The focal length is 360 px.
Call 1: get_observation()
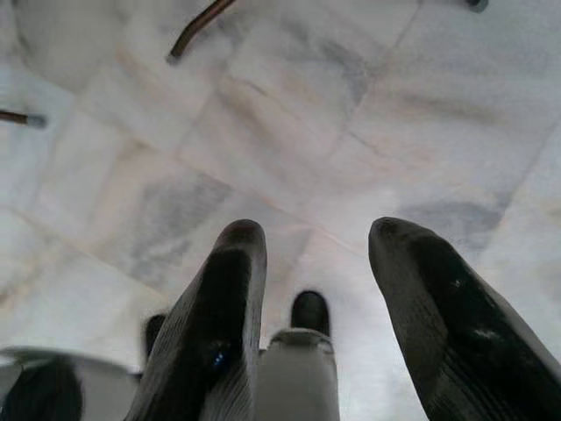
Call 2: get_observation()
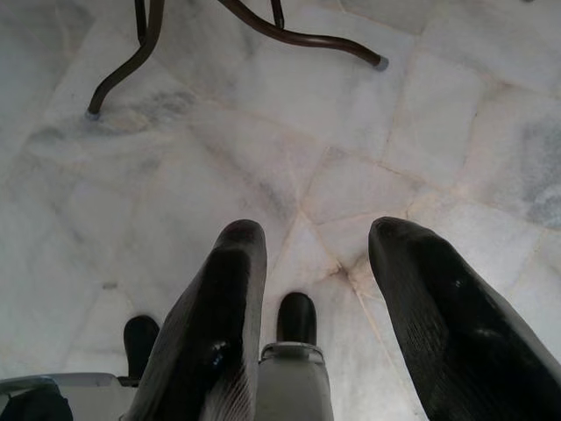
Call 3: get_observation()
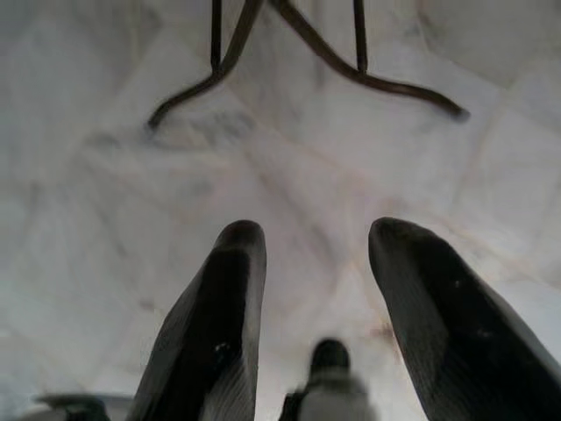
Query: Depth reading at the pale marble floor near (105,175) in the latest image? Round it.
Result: ~0.80 m
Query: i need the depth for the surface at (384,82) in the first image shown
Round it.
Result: ~0.67 m
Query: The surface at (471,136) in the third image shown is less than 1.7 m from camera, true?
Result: Yes
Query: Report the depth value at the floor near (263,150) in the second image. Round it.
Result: ~0.72 m
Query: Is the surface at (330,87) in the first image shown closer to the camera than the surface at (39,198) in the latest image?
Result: Yes
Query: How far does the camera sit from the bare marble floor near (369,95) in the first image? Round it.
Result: ~0.67 m
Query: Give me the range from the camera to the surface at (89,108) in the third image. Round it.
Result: ~0.84 m
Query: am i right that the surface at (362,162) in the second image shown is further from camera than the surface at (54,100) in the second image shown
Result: No
